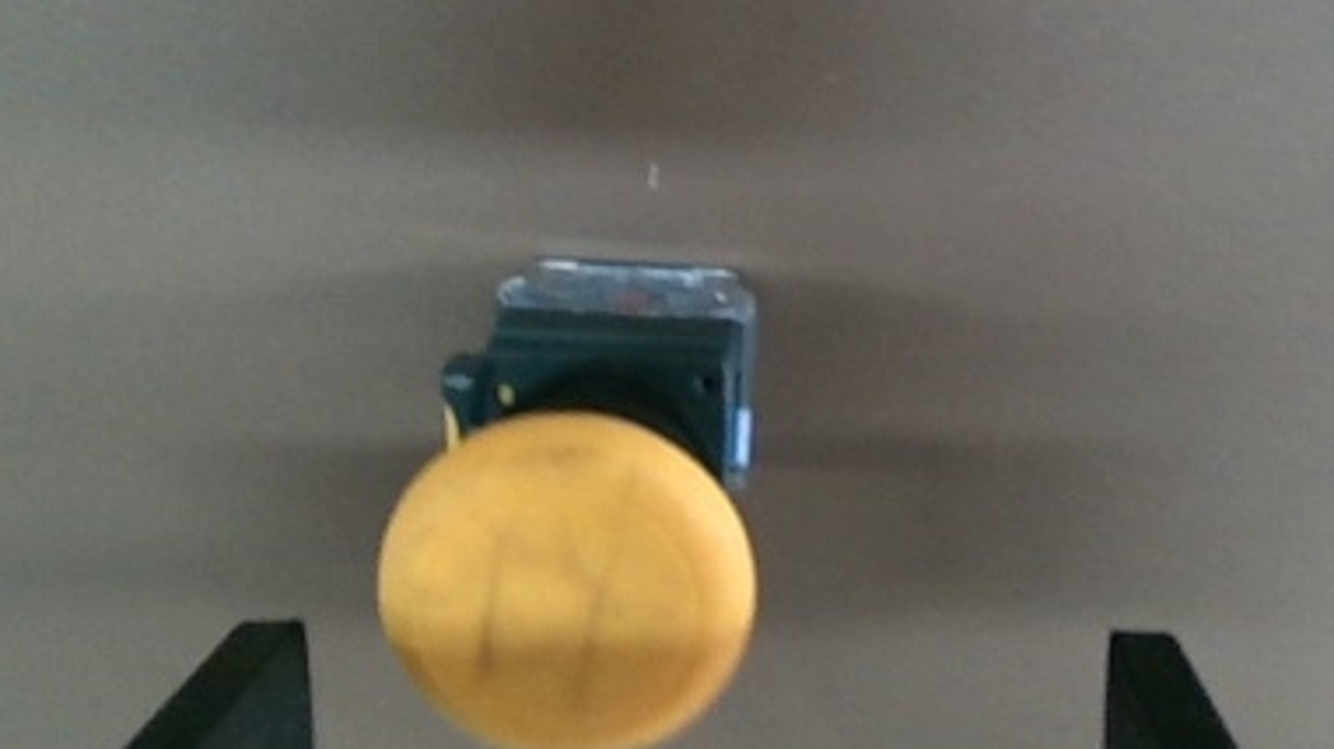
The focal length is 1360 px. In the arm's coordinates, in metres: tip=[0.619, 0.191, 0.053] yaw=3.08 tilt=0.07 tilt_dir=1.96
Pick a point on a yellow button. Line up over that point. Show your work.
Yellow button: pixel (561, 582)
Going straight down, the gripper lands at: (730, 483)
Offset right in the image ≈ -0.014 m
Offset up in the image ≈ 0.023 m (measured parallel to the ground, though from here the point appears below the landing spot)
Image right, in the arm's axes = (cos(yaw), sin(yaw)) = (cos(3.08), sin(3.08)) = (-0.998, 0.062)
Image up, in the arm's axes = (-sin(yaw), cos(yaw)) = (-0.062, -0.998)
Move = offset right × image right + offset up × image up = -0.014 × (-0.998, 0.062) + 0.023 × (-0.062, -0.998) = (0.013, -0.024) m
Goal = tip + move = (0.619, 0.191) + (0.013, -0.024) = (0.632, 0.167) m
Distance to move = √(0.013² + (-0.024)²) = 0.027 m
Lined up to begin with (within 0.02 m)? 0.027 ≥ 0.02, so no
